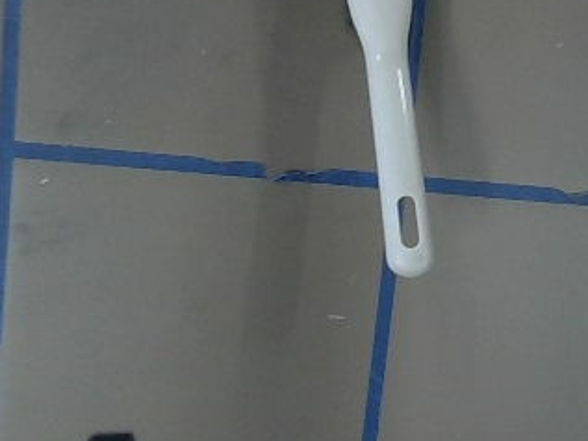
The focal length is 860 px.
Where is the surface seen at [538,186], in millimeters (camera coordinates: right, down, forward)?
(157, -22, 545)

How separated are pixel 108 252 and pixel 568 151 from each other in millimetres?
296

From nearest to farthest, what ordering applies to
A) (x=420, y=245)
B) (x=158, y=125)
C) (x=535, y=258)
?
(x=420, y=245) → (x=158, y=125) → (x=535, y=258)

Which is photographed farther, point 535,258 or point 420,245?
point 535,258

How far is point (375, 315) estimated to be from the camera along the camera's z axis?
21.90 inches

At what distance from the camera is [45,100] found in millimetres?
513

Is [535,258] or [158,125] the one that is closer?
[158,125]

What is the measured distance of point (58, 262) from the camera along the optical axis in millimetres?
535

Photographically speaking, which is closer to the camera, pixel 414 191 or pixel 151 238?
pixel 414 191

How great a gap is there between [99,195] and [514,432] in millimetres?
312

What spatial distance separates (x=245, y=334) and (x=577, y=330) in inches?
8.58

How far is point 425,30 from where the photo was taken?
1.698 feet

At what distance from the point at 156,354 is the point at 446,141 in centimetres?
22.5

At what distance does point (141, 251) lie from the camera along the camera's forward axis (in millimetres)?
537

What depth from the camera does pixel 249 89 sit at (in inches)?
20.45

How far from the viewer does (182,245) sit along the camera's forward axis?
1.764 ft

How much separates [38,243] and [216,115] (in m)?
0.132

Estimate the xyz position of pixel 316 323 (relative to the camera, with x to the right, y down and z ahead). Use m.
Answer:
(0.014, 0.065, 0.555)

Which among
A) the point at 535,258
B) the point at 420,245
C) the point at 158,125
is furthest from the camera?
the point at 535,258

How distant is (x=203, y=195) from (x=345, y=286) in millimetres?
107

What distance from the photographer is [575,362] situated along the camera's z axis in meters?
0.572

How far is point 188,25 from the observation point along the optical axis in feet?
1.668

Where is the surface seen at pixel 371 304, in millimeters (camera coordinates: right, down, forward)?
(50, 54, 554)
